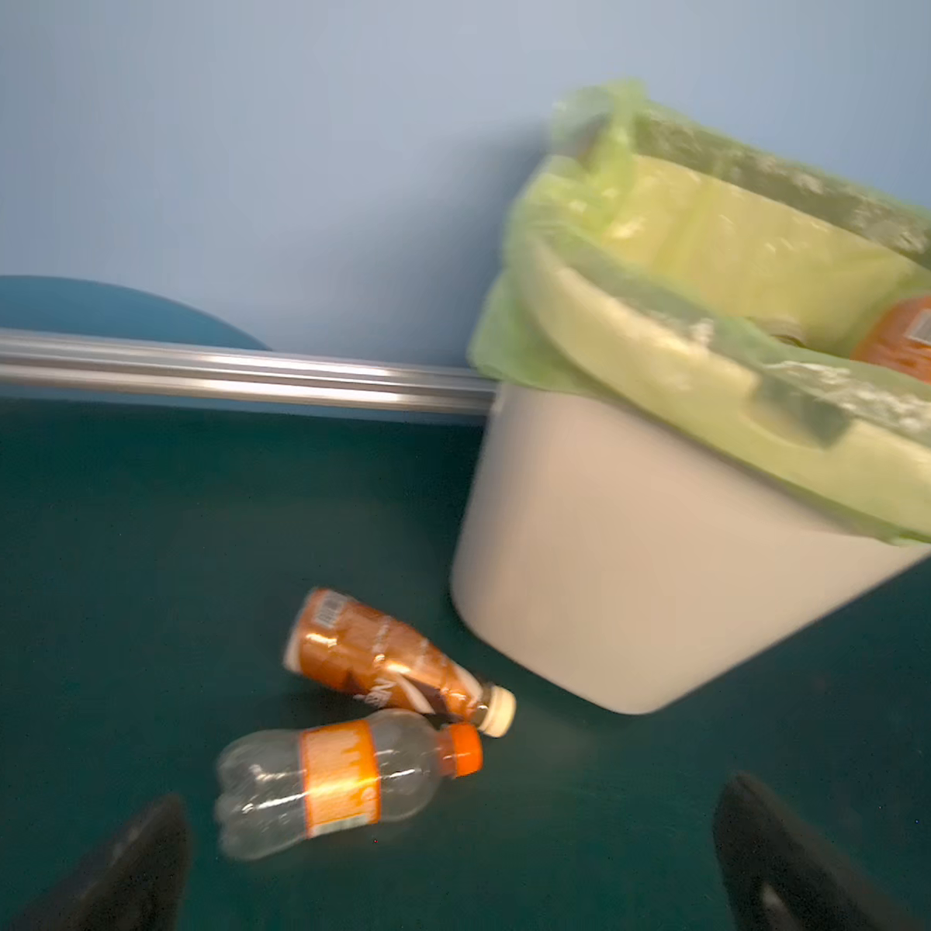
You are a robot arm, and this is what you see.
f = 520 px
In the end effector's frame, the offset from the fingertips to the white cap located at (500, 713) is 43 millimetres to the right, 194 millimetres down and 199 millimetres forward.
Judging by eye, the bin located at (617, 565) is 286 millimetres from the camera.
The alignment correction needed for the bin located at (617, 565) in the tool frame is 99 millimetres to the right and 69 millimetres down.
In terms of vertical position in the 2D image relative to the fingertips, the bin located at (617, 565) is further up.
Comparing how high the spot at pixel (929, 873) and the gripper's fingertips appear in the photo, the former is lower.
